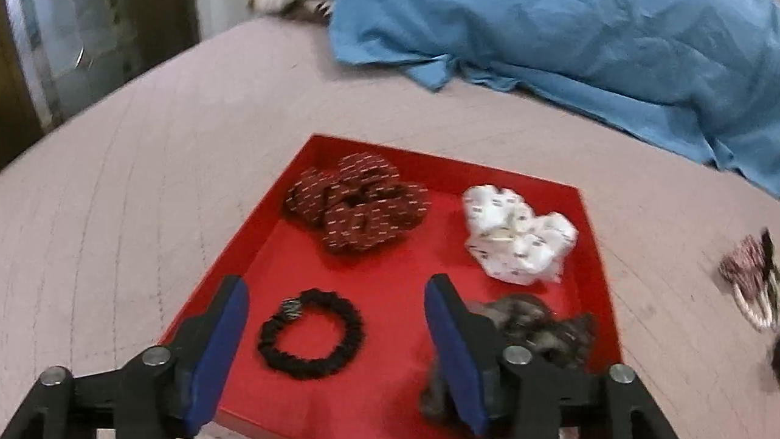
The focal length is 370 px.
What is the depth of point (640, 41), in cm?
40.9
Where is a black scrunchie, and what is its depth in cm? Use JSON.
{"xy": [298, 368], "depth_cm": 17.9}
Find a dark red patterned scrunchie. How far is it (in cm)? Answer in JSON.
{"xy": [363, 206], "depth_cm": 25.4}
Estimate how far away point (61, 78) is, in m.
0.699
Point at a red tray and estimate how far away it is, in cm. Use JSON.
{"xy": [359, 420], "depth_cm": 16.2}
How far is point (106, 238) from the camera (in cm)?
26.7
